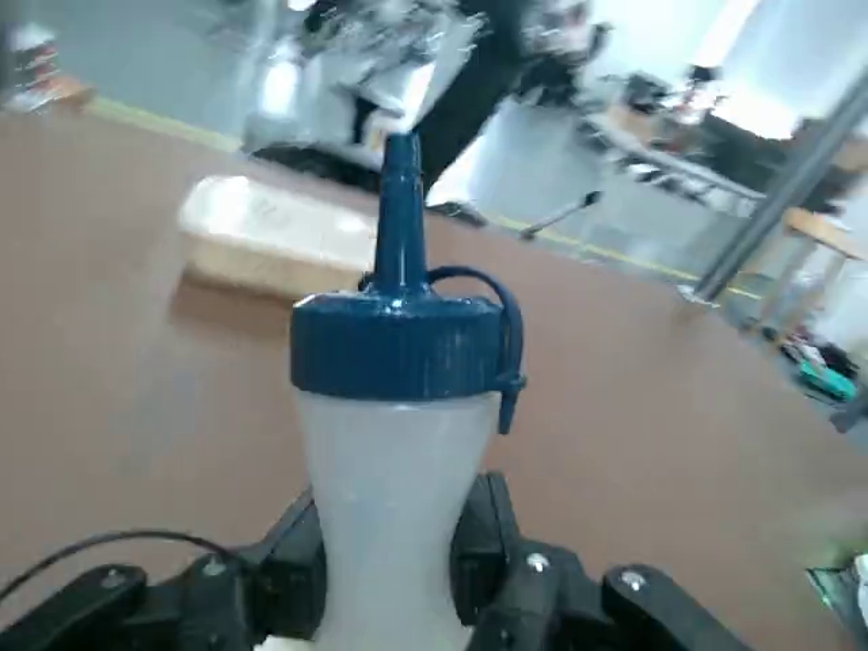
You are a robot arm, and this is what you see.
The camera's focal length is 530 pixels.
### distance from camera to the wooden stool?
96 in

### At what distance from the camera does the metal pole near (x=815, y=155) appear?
33 in

